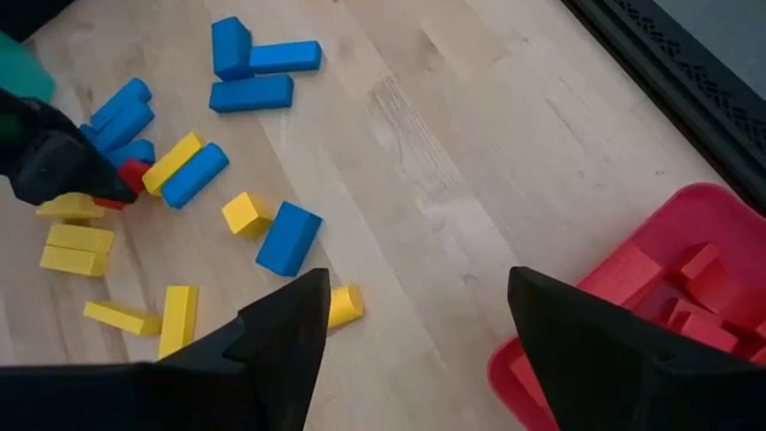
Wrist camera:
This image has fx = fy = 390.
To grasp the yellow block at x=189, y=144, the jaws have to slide left.
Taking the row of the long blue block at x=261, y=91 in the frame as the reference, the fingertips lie below it.
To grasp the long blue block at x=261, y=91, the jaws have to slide left.
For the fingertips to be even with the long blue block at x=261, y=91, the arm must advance 321mm.
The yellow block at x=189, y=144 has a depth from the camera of 406mm.
